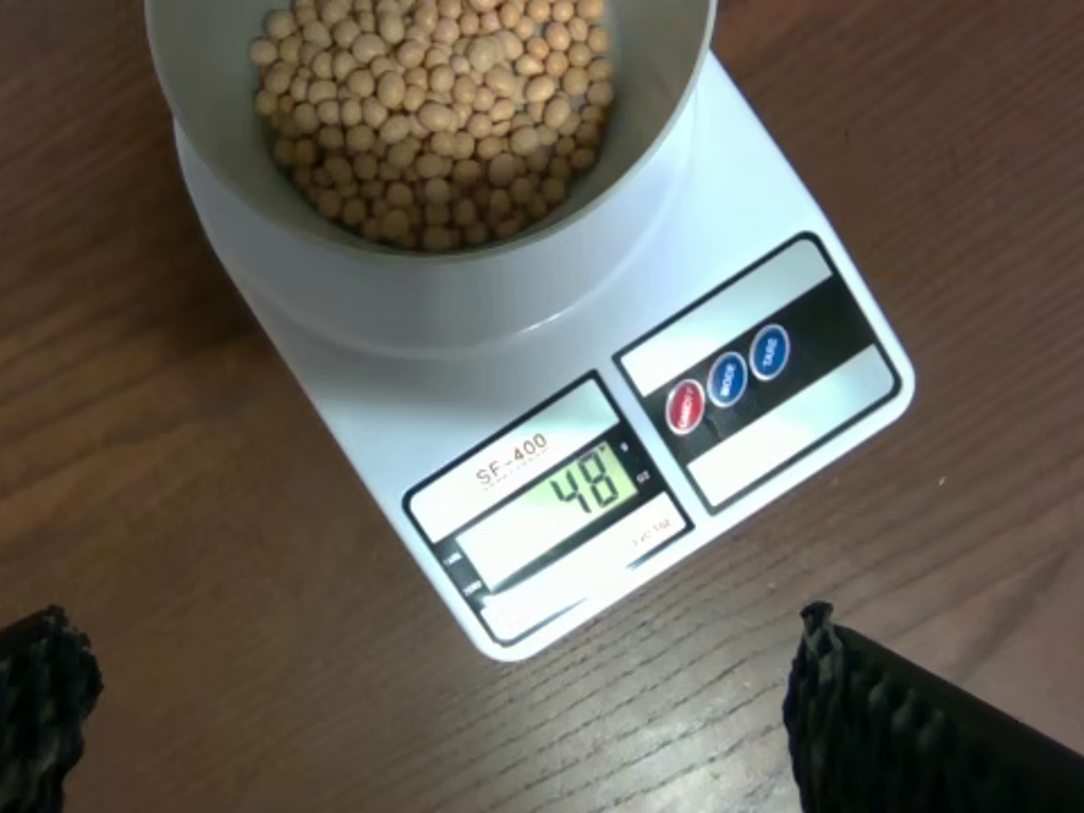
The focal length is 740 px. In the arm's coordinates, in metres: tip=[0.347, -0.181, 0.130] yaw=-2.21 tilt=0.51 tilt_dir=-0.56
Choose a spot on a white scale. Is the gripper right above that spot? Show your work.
White scale: at (572, 443)
Going straight down, the gripper lands at: (459, 547)
Error right in the image ≈ 0.032 m
Error up in the image ≈ 0.030 m
Image right, in the arm's axes = (cos(yaw), sin(yaw)) = (cos(-2.21), sin(-2.21)) = (-0.597, -0.803)
Image up, in the arm's axes = (-sin(yaw), cos(yaw)) = (0.803, -0.597)
Move = error right × image right + error up × image up = 0.032 × (-0.597, -0.803) + 0.030 × (0.803, -0.597) = (0.005, -0.044) m
New position = tip + move = (0.347, -0.181) + (0.005, -0.044) = (0.352, -0.225) m
Distance to move = √(0.005² + (-0.044)²) = 0.044 m
Lined up (within 0.02 m)? 0.044 ≥ 0.02, so no
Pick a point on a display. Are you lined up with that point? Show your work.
Display: at (588, 486)
Going straight down, the gripper lands at: (459, 547)
Error right in the image ≈ 0.038 m
Error up in the image ≈ 0.018 m
Image right, in the arm's axes = (cos(yaw), sin(yaw)) = (cos(-2.21), sin(-2.21)) = (-0.597, -0.803)
Image up, in the arm's axes = (-sin(yaw), cos(yaw)) = (0.803, -0.597)
Move = error right × image right + error up × image up = 0.038 × (-0.597, -0.803) + 0.018 × (0.803, -0.597) = (-0.008, -0.041) m
New position = tip + move = (0.347, -0.181) + (-0.008, -0.041) = (0.339, -0.222) m
Distance to move = √((-0.008)² + (-0.041)²) = 0.042 m
Lined up (within 0.02 m)? 0.042 ≥ 0.02, so no
